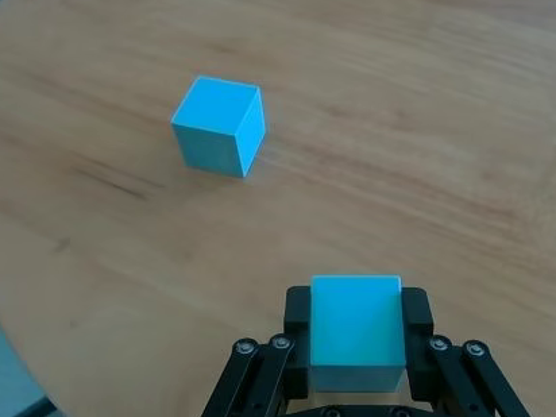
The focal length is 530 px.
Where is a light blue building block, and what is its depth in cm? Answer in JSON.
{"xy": [219, 128], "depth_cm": 22.2}
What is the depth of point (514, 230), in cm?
22.4
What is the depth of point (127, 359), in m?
0.194
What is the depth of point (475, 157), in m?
0.249
